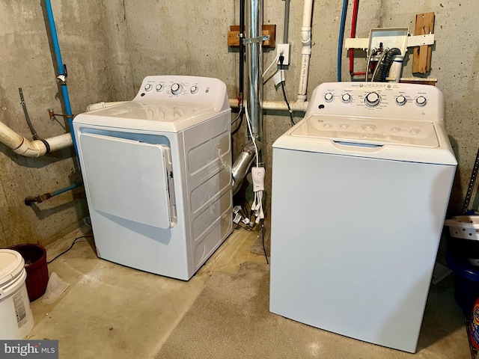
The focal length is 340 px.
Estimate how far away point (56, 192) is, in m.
2.014
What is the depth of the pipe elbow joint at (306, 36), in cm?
190.8
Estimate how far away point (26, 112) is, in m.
1.946
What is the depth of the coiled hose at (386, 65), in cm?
172.9
